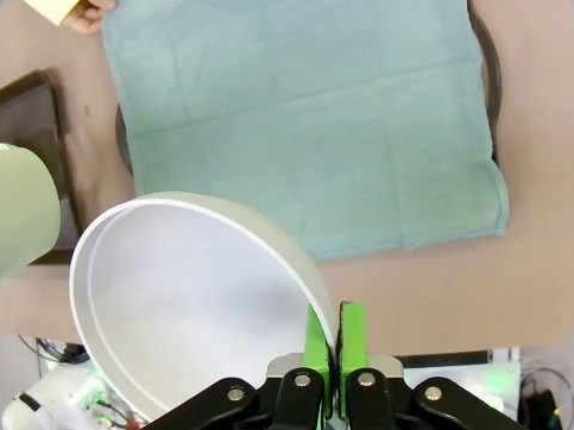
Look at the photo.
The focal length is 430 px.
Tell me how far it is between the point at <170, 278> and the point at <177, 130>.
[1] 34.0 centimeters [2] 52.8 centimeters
[1] 34.0 centimeters
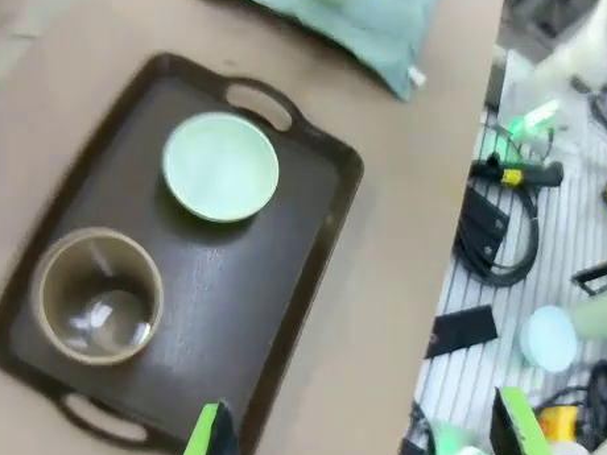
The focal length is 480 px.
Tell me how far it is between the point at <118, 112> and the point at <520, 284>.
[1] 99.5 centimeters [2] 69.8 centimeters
[2] 69.8 centimeters
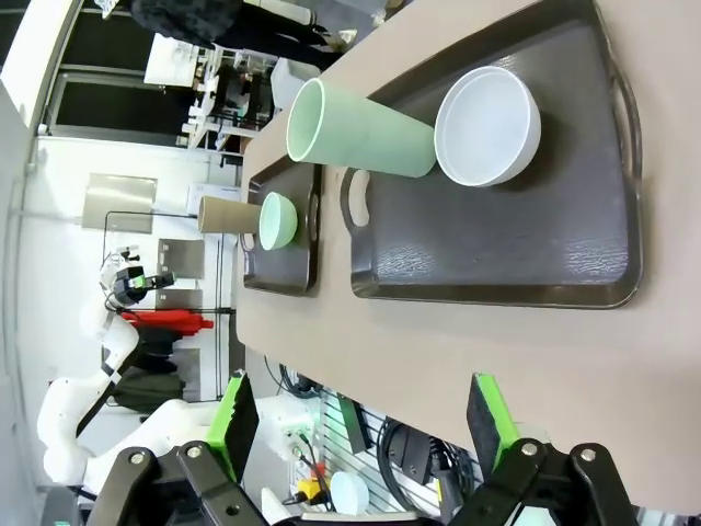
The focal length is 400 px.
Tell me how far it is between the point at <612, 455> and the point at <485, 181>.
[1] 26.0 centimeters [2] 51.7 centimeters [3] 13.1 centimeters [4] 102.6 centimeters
[1] 26.0 centimeters
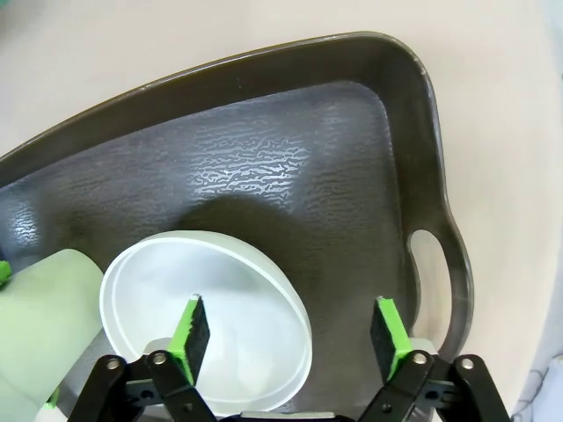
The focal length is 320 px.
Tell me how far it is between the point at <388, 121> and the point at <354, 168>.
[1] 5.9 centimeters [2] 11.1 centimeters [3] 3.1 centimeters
[3] 3.1 centimeters
